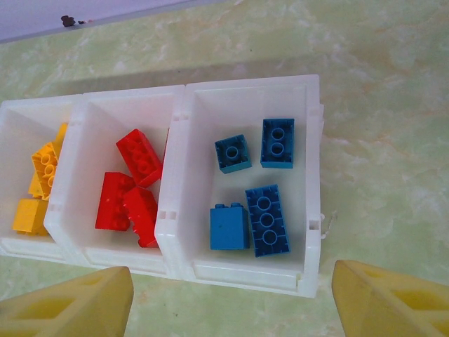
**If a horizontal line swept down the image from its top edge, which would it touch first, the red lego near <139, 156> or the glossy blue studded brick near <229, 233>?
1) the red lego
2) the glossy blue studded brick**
1) the red lego

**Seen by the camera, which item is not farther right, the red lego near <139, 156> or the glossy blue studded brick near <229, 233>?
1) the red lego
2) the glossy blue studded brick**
1) the red lego

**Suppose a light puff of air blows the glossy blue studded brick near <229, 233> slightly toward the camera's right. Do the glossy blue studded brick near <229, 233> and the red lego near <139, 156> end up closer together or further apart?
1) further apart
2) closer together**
1) further apart

